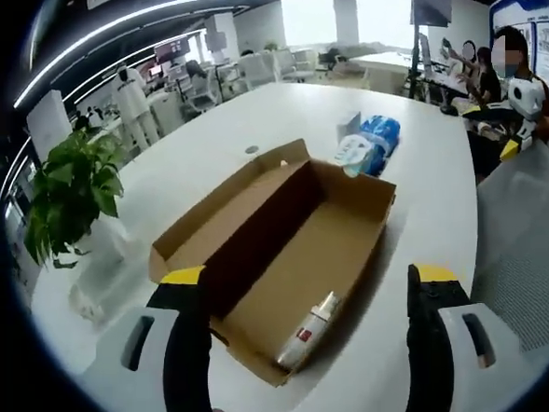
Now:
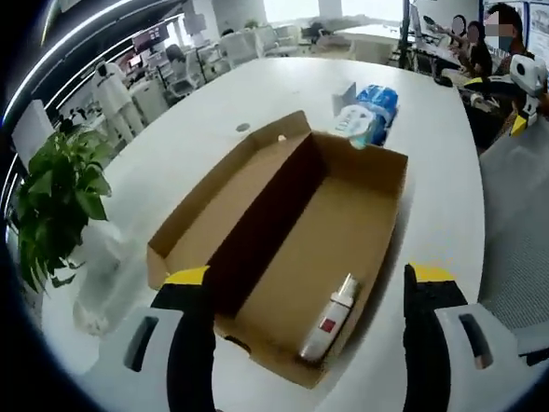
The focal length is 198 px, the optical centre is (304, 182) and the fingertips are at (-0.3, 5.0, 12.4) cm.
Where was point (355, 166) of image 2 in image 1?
[348, 192]
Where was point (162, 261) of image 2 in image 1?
[164, 262]
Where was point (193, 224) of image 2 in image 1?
[195, 233]
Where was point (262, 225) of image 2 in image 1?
[257, 239]
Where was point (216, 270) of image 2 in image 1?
[212, 274]
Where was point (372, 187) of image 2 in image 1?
[363, 213]
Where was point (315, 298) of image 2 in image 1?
[298, 310]
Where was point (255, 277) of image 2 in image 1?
[246, 286]
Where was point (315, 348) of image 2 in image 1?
[291, 355]
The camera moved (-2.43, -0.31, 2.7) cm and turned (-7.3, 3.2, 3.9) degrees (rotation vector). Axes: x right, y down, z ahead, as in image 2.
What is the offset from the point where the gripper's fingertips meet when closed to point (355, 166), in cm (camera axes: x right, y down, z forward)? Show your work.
Same point in image 1: (348, 192)
Lens distortion: small
Without the rotation = (348, 192) rotated by (7.3, -3.2, -3.9) degrees = (336, 164)
Parallax in x = 336 − 355 = -19 px
Pixels from centre = 336 − 304 = 32 px
Depth = (focal length × move right − pixels from centre × move ahead) ÷ parallax = (198 × (-2.43) − 32 × 2.7) ÷ (-19) = (-481.14 − 86.4) ÷ (-19) = -567.54 ÷ (-19) = 29.9 cm
Right of the camera ≈ 7.9 cm
Down from the camera ≈ -2.4 cm
From the fingertips = (right, down, depth) − fingertips = (7.9, -2.4, 29.9) − (-0.3, 5.0, 12.4) = (8.2, -7.4, 17.5) cm
Between the fingers? no
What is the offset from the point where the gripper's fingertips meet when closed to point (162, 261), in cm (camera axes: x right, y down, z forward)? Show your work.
Same point in image 1: (164, 262)
Lens distortion: too large to triangulate
Depth ≈ 23.4 cm
Right of the camera ≈ -22.6 cm
Down from the camera ≈ 12.6 cm
From the fingertips = (right, down, depth) − fingertips = (-22.6, 12.6, 23.4) − (-0.3, 5.0, 12.4) = (-22.3, 7.6, 11.0) cm
Between the fingers? no
